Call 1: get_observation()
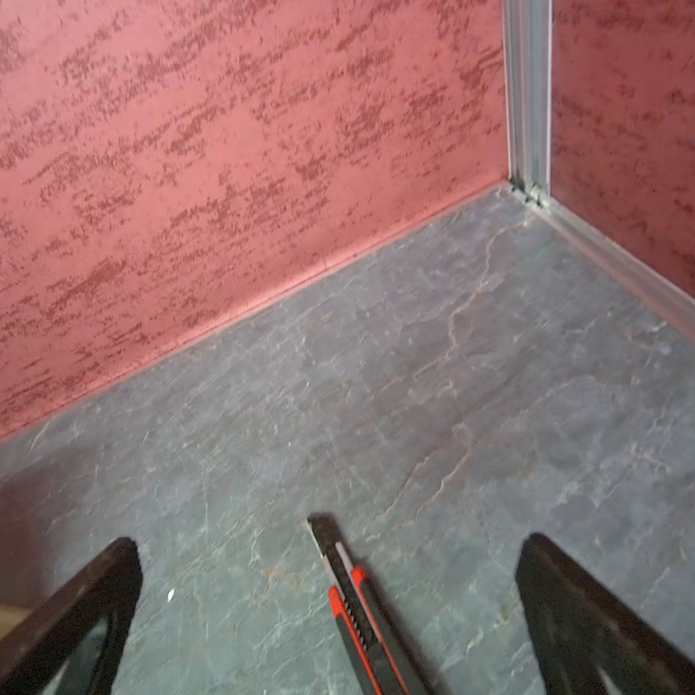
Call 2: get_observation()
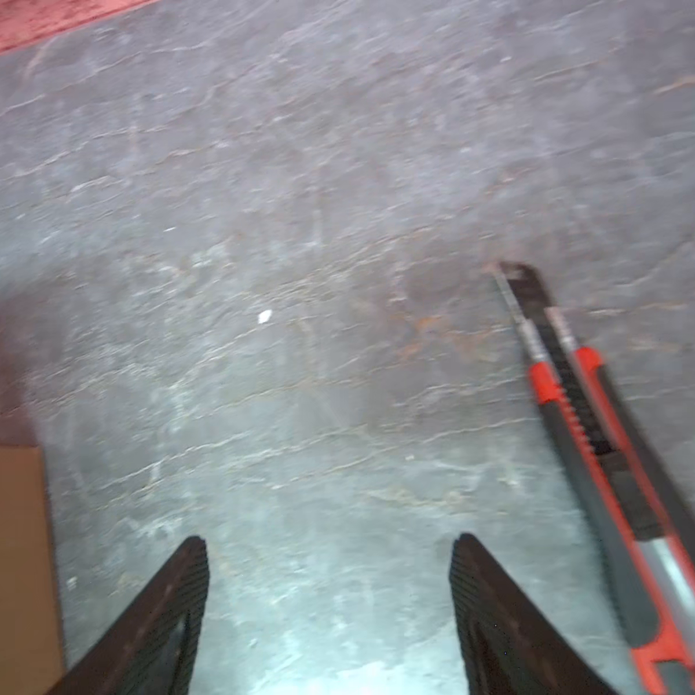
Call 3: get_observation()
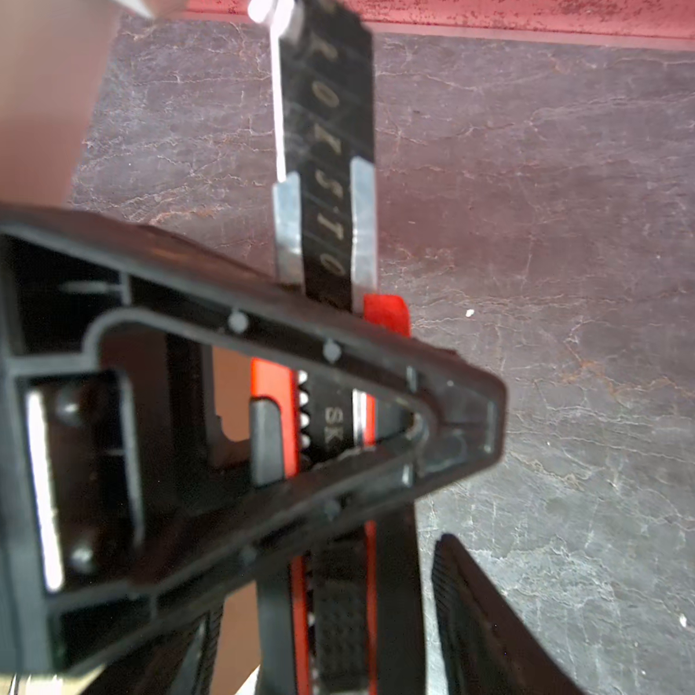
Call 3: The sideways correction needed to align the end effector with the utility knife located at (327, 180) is 2 mm to the right.
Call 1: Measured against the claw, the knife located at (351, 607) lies right.
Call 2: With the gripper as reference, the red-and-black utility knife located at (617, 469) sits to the right.
